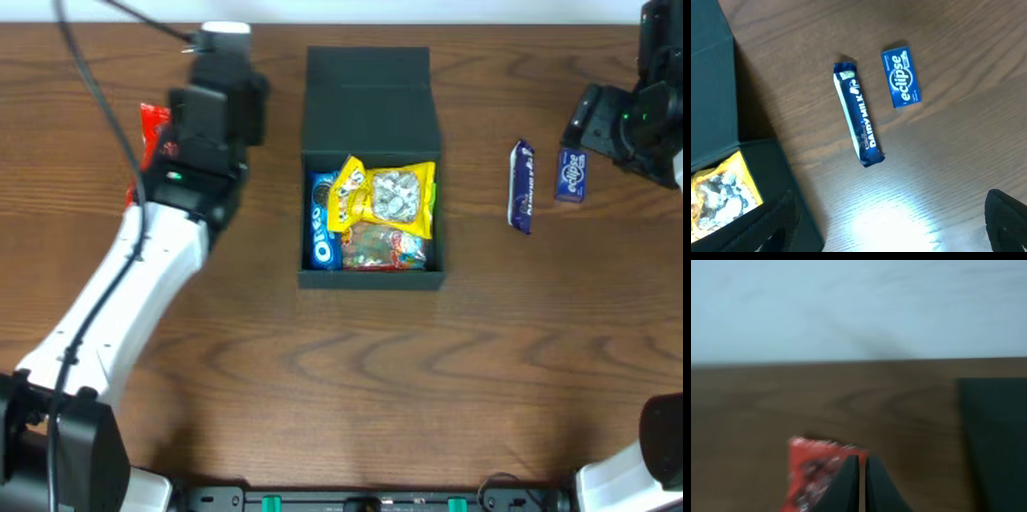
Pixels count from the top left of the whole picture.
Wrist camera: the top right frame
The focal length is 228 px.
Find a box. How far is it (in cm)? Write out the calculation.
Pixel: (901, 77)
Edge pixels: (894, 48), (908, 104)
Span in pixels = sqrt((908 - 894)**2 + (104 - 48)**2) = 58 px
Real span ~ 7.6 cm
Depth = focal length * real span / span in pixels = 228 * 7.6 / 58 = 29.9 cm
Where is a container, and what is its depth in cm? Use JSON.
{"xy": [701, 84], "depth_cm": 31.4}
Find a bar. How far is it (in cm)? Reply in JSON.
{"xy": [859, 115], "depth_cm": 30.5}
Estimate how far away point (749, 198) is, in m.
0.283
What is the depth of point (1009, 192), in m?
0.324
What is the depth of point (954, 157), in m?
0.326
